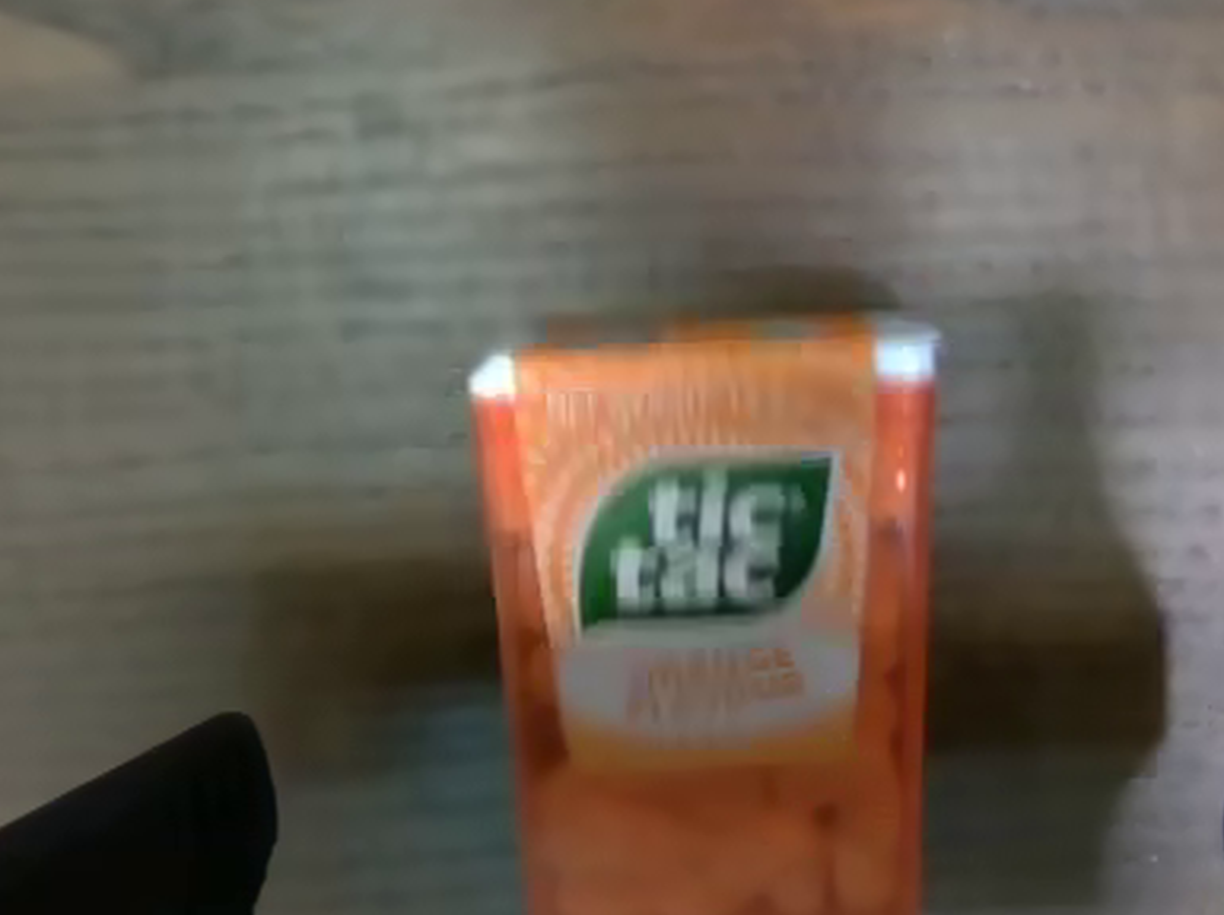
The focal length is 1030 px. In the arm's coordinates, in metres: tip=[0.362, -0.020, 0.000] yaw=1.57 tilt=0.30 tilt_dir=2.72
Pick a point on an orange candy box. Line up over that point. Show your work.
Orange candy box: at (701, 665)
Going straight down, the gripper lands at: (730, 790)
Offset right in the picture ≈ -0.003 m
Offset up in the picture ≈ 0.016 m
Picture right, in the arm's axes = (cos(yaw), sin(yaw)) = (cos(1.57), sin(1.57)) = (0.001, 1.000)
Picture up, in the arm's axes = (-sin(yaw), cos(yaw)) = (-1.000, 0.001)
Move = offset right × picture right + offset up × picture up = -0.003 × (0.001, 1.000) + 0.016 × (-1.000, 0.001) = (-0.016, -0.003) m
Goal = tip + move = (0.362, -0.020) + (-0.016, -0.003) = (0.346, -0.023) m
Length of the move = √((-0.016)² + (-0.003)²) = 0.016 m
Lined up before moving (within 0.02 m)? 0.016 < 0.02, so yes
